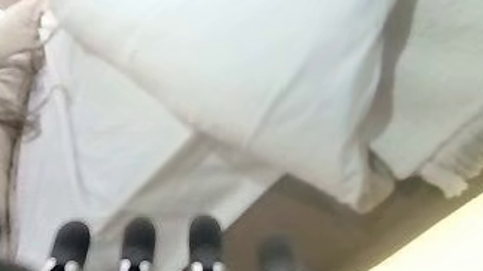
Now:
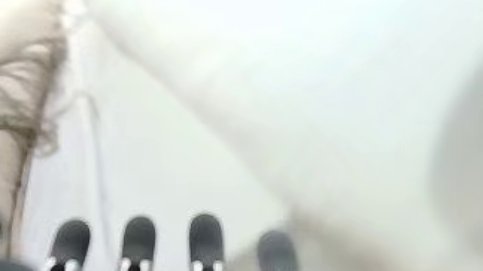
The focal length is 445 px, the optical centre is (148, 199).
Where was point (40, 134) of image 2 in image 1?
[26, 124]
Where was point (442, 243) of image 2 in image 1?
[262, 132]
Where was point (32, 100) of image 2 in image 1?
[17, 98]
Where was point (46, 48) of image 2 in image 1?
[27, 56]
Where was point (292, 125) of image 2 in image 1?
[182, 76]
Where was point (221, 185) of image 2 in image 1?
[153, 130]
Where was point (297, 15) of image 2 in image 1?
[182, 7]
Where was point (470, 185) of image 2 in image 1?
[271, 94]
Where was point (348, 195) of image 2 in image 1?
[214, 113]
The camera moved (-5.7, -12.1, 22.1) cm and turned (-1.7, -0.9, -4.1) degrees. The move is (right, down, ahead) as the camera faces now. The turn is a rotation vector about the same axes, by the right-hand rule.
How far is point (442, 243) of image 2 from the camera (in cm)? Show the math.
In image 1: (262, 132)
Lens distortion: small
Without the rotation = (262, 132) rotated by (1.7, 0.9, 4.1) degrees = (275, 127)
Shift in x = 275 − 442 = -167 px
Pixels from centre = 275 − 148 = 127 px
Depth = (focal length × move right − pixels from centre × move ahead) ÷ shift = (445 × (-5.7) − 127 × 22.1) ÷ (-167) = (-2536.5 − 2806.7) ÷ (-167) = -5343.2 ÷ (-167) = 32.0 cm
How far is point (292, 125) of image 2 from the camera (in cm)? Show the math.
In image 1: (182, 76)
Lens distortion: small
Without the rotation = (182, 76) rotated by (1.7, 0.9, 4.1) degrees = (199, 65)
Shift in x = 199 − 292 = -93 px
Pixels from centre = 199 − 148 = 51 px
Depth = (focal length × move right − pixels from centre × move ahead) ÷ shift = (445 × (-5.7) − 51 × 22.1) ÷ (-93) = (-2536.5 − 1127.1) ÷ (-93) = -3663.6 ÷ (-93) = 39.4 cm
